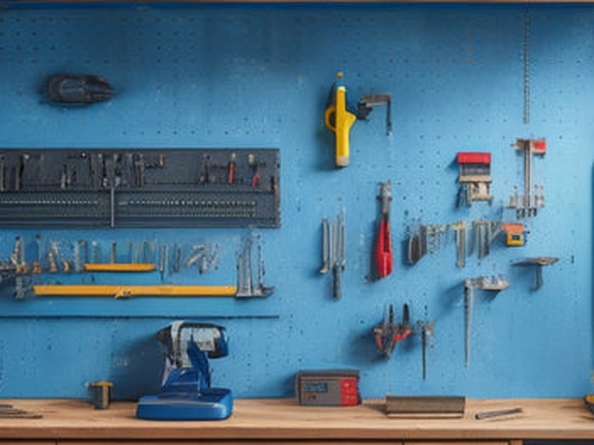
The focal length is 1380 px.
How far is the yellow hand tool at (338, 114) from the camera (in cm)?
511.3
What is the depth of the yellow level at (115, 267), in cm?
518.0
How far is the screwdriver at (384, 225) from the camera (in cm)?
515.6
